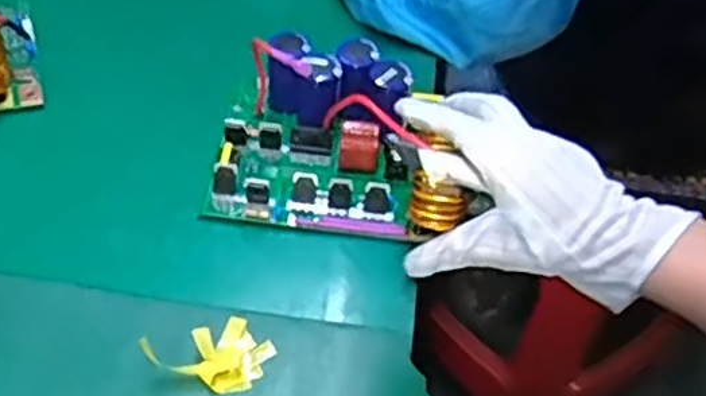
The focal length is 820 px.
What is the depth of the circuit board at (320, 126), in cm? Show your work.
Edge pixels: (206, 198), (470, 198)
Real size ≈ 17.8 cm
Apparent size = 470 − 206 = 264 px
Depth = focal length × real size / apparent size = 820 × 17.8 / 264 = 55.3 cm
